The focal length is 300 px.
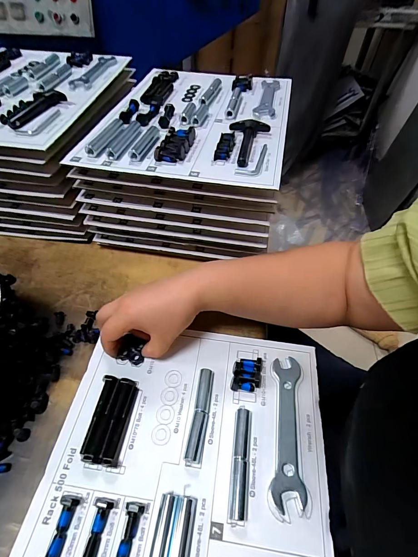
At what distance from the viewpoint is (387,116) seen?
68.20 inches

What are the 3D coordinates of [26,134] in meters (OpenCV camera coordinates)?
(-0.240, -0.190, 0.394)

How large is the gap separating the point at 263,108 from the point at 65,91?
1.071ft

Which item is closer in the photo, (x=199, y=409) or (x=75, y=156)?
(x=199, y=409)

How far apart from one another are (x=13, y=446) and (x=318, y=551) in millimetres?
315

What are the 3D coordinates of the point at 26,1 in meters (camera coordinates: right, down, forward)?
(-0.734, -1.114, 1.199)

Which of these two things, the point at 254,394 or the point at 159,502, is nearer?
the point at 159,502

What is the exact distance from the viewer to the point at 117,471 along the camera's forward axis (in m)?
0.300

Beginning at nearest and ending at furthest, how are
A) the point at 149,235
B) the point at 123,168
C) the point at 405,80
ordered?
the point at 123,168 < the point at 149,235 < the point at 405,80

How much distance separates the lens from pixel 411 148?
150.0 centimetres

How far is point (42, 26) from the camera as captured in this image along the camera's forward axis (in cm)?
125.7

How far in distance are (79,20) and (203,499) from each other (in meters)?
1.689

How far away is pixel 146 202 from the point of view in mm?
426

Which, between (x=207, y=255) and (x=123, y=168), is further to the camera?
(x=207, y=255)

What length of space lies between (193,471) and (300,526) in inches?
4.27

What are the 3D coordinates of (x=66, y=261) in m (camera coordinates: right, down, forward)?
(-0.231, -0.028, 0.484)

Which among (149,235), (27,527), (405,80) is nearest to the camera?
(27,527)

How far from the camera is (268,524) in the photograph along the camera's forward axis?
0.276 meters

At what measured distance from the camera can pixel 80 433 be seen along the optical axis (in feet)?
1.054

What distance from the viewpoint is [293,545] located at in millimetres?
267

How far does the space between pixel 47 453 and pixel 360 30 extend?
216.6cm

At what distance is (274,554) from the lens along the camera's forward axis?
10.39 inches

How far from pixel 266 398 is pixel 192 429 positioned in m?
0.092
